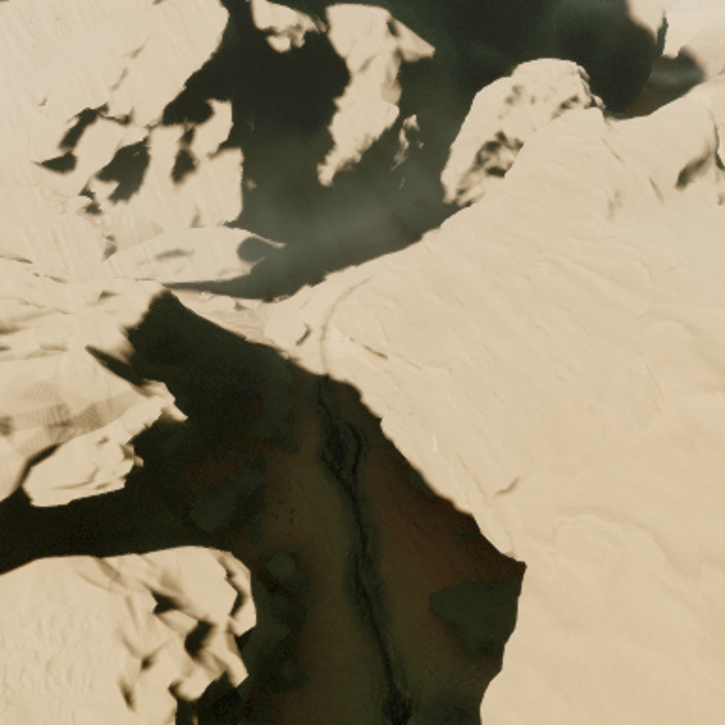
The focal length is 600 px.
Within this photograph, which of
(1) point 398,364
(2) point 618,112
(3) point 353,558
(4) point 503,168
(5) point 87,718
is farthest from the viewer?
(2) point 618,112

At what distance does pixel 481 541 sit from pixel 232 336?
21165 mm

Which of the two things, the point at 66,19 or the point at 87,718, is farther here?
the point at 66,19

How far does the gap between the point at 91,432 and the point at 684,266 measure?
94.7ft

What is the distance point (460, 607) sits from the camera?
31.2 metres

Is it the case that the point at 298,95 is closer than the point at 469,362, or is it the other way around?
the point at 469,362

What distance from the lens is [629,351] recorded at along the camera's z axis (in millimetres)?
28990

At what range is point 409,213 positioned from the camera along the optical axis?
6026 centimetres

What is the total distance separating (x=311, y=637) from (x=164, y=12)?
47.6m

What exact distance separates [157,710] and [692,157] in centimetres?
4164

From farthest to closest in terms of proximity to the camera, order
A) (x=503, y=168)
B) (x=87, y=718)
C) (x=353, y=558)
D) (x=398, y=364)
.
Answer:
(x=503, y=168)
(x=398, y=364)
(x=353, y=558)
(x=87, y=718)

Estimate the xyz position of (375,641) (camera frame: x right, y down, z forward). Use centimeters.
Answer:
(75, 1498, 3092)

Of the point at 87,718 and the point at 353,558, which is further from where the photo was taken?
the point at 353,558

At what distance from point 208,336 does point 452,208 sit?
31.5 m

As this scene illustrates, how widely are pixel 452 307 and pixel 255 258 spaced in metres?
21.6

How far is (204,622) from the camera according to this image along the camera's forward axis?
15.3 meters

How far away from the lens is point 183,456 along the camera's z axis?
29000 millimetres

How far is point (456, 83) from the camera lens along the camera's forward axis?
203 feet

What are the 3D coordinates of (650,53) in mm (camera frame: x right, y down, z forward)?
(35614, -37465, 75515)

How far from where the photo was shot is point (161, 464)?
23772 millimetres

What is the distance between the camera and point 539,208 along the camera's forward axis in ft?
124

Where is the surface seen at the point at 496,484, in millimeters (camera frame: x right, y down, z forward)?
(6827, 6279, 29581)

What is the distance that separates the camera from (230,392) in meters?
35.8
